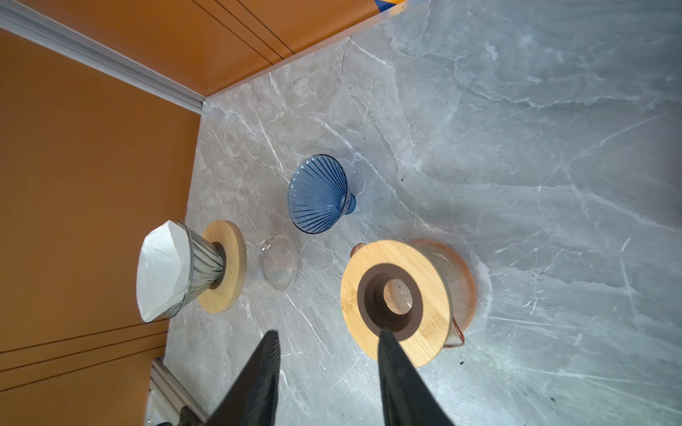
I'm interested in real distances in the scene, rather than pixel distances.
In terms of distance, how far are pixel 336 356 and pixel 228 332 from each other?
277 millimetres

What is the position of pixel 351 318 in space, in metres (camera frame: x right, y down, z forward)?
(0.018, 0.099, 0.225)

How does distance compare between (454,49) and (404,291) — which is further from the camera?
(454,49)

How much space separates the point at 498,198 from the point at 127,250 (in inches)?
32.29

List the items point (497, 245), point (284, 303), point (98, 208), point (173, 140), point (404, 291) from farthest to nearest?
point (173, 140) → point (98, 208) → point (284, 303) → point (497, 245) → point (404, 291)

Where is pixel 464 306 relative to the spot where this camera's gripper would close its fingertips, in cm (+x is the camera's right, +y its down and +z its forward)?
(14.1, 4.9, 15.9)

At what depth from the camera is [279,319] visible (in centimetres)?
41.7

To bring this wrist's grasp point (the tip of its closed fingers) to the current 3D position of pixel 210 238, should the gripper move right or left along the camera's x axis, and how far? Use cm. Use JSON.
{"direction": "left", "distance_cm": 17.8}

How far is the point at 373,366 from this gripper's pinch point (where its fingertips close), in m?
0.263

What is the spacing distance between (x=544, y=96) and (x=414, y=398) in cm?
30.4

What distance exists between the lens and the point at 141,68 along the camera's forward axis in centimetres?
62.8

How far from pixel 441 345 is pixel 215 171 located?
0.613m

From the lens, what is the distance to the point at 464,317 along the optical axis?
0.253 metres

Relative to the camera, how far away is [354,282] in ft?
0.749

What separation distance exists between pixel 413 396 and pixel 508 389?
25.0 centimetres

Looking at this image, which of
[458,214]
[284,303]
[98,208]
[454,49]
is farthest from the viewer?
[98,208]

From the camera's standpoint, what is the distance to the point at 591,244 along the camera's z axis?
0.209m

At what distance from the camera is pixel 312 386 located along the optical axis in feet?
1.173

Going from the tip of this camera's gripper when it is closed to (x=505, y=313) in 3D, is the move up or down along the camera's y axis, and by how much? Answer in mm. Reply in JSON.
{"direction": "down", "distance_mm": 50}

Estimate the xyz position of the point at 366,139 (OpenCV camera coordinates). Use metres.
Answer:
(0.051, -0.094, 0.360)

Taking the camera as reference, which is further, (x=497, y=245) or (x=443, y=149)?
(x=443, y=149)

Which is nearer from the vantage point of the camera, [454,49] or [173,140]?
[454,49]

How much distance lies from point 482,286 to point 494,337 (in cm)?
4.7

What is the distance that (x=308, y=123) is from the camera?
1.442 ft

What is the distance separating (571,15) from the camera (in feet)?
0.779

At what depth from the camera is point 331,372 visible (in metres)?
0.342

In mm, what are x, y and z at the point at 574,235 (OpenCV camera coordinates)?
(219, 25, 216)
